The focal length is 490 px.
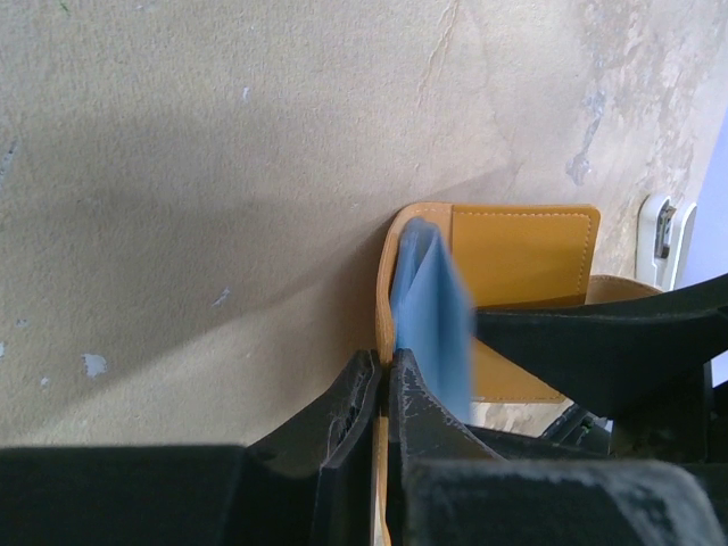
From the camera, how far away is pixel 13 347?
0.119 m

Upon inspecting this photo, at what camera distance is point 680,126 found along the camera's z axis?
403 mm

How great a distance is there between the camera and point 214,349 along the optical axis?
0.156m

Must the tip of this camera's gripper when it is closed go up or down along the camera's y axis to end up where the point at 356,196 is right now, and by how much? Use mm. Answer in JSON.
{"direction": "up", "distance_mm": 53}

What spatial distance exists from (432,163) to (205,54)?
98 millimetres

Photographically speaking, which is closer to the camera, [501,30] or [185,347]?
[185,347]

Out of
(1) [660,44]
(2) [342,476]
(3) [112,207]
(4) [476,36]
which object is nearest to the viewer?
(2) [342,476]

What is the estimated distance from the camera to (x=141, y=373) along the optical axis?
142mm

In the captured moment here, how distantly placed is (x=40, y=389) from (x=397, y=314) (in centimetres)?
9.5

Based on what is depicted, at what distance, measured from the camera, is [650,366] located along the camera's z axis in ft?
0.588

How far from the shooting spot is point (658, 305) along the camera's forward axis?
6.82 inches

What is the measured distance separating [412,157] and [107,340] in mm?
117

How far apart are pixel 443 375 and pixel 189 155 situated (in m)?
0.115

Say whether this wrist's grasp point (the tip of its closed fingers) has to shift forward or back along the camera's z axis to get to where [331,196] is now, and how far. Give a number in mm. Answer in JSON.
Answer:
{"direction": "forward", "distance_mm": 19}

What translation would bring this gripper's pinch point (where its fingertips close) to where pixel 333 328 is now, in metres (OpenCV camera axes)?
(-0.018, -0.005, 0.042)

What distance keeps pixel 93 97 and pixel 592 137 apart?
26.9 cm

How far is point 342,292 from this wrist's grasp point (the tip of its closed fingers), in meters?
0.045

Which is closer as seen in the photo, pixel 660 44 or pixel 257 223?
pixel 257 223

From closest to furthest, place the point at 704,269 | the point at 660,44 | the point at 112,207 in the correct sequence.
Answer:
the point at 112,207
the point at 660,44
the point at 704,269

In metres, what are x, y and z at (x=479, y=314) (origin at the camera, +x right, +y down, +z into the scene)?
(0.049, 0.017, 0.201)

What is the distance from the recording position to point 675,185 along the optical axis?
45.1 centimetres

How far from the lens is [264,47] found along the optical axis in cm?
13.3

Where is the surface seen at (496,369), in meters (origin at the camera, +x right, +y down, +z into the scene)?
(0.060, 0.043, 0.215)

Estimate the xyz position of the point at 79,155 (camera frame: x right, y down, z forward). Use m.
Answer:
(-0.062, -0.026, 0.114)

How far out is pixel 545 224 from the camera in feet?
0.616

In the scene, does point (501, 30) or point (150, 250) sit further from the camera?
point (501, 30)

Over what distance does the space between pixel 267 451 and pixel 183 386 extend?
3.52 inches
